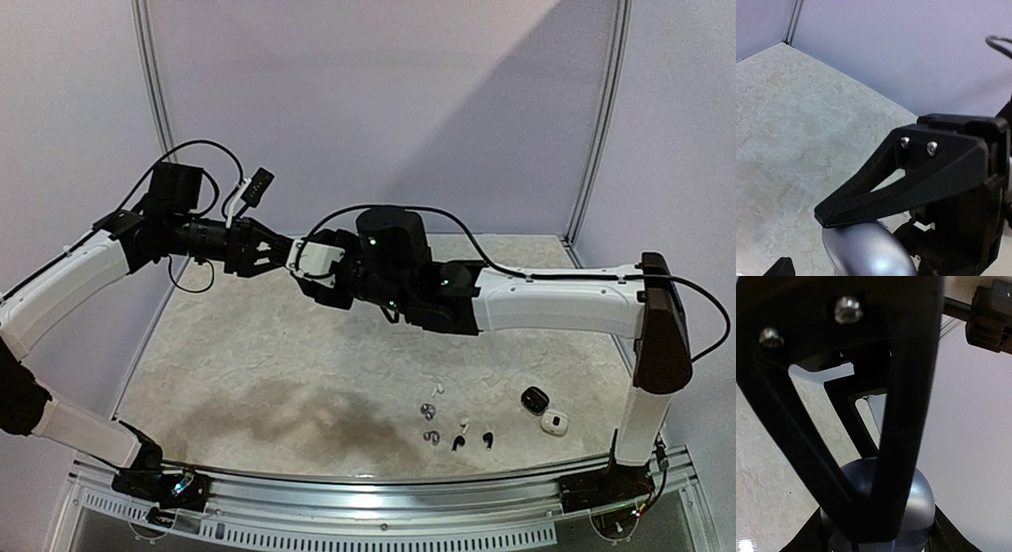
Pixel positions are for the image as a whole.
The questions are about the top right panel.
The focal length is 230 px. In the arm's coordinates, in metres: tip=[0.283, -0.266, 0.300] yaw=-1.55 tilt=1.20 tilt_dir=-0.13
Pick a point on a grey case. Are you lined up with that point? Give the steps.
Grey case: at (870, 263)
Going straight down, the gripper lands at: (855, 271)
Error right in the image: about 0.000 m
Error up in the image: about 0.001 m
Image right, in the arm's axes = (cos(yaw), sin(yaw)) = (cos(-1.55), sin(-1.55)) = (0.021, -1.000)
Image up, in the arm's axes = (-sin(yaw), cos(yaw)) = (1.000, 0.021)
Move = error right * image right + error up * image up = 0.000 * (0.021, -1.000) + 0.001 * (1.000, 0.021) = (0.001, 0.000) m
Target = tip + move = (0.283, -0.266) + (0.001, 0.000) = (0.284, -0.266) m
Length of the move = sqrt(0.001^2 + 0.000^2) = 0.001 m
Lined up (within 0.02 m)? 0.001 < 0.02, so yes
